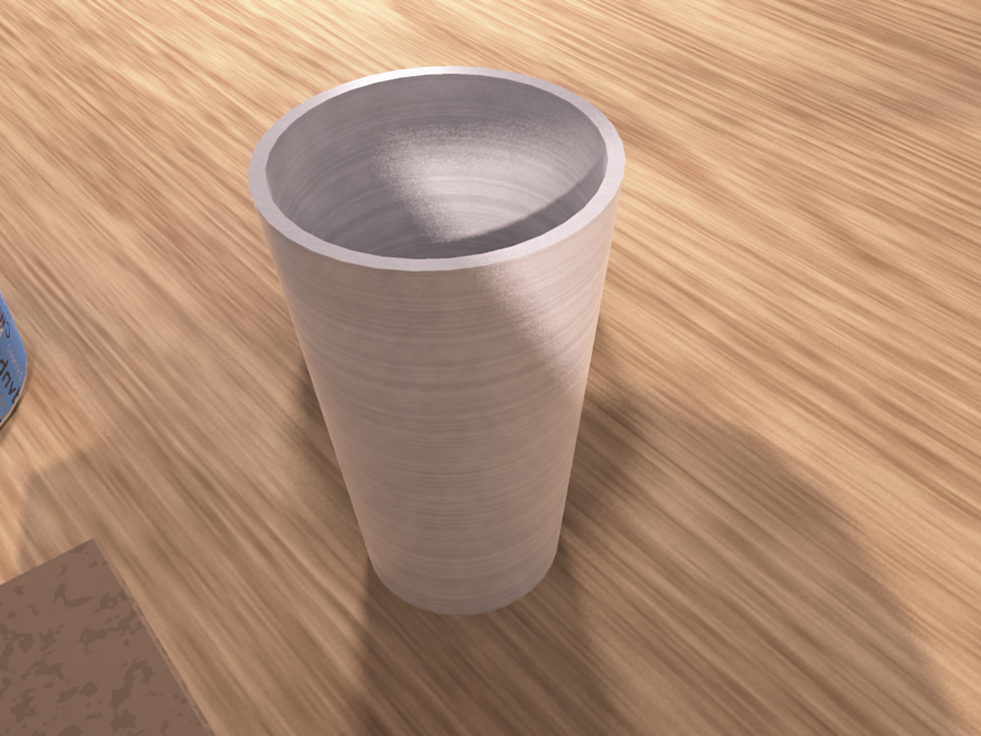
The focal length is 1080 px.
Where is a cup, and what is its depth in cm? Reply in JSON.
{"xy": [446, 338], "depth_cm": 17.8}
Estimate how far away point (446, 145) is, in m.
0.22
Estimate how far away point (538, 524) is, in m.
0.23
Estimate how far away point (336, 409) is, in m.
0.20
